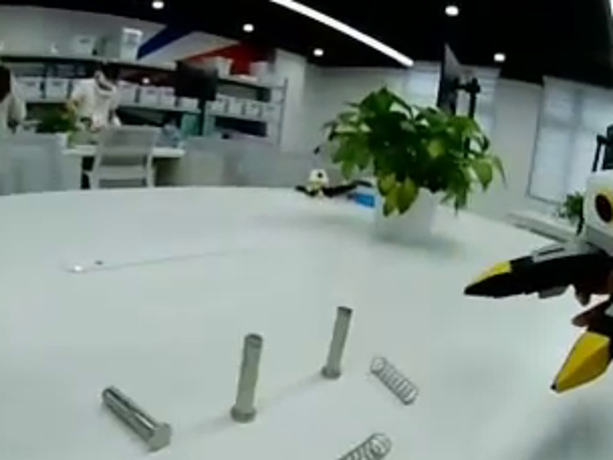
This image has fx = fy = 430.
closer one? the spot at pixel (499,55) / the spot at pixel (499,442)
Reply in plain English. The spot at pixel (499,442) is the nearer one.
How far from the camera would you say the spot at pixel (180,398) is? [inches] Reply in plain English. Close to 10.3 inches.
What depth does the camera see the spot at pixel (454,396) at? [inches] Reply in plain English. Depth: 12.7 inches.
